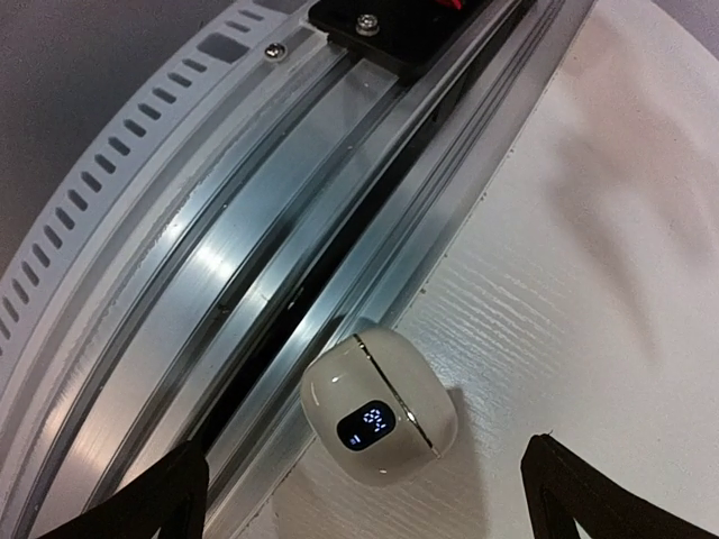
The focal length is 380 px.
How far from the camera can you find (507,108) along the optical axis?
17.2 centimetres

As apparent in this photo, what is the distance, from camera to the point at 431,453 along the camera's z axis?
0.115 metres

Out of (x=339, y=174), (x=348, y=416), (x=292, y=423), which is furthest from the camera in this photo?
(x=339, y=174)

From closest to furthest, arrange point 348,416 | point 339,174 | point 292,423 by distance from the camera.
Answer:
point 348,416 → point 292,423 → point 339,174

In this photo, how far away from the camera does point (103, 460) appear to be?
0.127 m

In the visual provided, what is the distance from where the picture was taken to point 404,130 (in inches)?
6.53

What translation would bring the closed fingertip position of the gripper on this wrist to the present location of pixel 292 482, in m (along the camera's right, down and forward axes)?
(-0.028, 0.031, 0.039)

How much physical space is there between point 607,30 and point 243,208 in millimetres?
271

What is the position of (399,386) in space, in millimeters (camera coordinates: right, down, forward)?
(12, 38, 118)

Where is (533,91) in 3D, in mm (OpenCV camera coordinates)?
(92, -95, 176)

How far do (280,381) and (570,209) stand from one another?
15.0 centimetres

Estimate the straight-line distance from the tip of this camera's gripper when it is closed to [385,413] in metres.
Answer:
0.023

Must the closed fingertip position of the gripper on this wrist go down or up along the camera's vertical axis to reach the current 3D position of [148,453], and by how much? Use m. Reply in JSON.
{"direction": "down", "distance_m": 0.024}

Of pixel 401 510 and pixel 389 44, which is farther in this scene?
pixel 389 44

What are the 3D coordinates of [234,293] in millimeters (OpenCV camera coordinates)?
(-50, 10, 146)

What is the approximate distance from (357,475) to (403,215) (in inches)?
4.01

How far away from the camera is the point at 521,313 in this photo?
0.151 meters

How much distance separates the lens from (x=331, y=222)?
0.155 meters

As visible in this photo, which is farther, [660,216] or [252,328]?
[660,216]

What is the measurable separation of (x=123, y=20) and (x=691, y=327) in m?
0.385

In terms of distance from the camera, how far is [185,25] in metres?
0.176

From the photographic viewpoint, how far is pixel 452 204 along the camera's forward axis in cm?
15.9

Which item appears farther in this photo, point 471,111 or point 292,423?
point 471,111

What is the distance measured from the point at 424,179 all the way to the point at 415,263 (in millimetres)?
38

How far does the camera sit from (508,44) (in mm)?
183

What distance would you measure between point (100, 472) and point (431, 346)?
15.6cm

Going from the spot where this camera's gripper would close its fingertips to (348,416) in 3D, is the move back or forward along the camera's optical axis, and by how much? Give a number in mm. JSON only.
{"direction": "forward", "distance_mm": 21}
